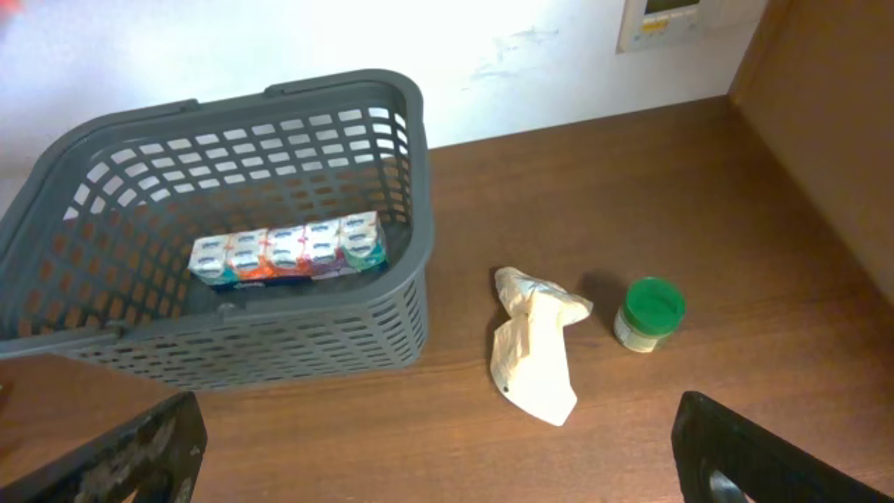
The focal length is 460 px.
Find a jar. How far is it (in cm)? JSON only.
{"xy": [653, 308], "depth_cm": 52.3}
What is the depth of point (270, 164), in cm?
59.7
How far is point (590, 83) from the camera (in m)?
0.76
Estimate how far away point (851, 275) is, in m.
0.60
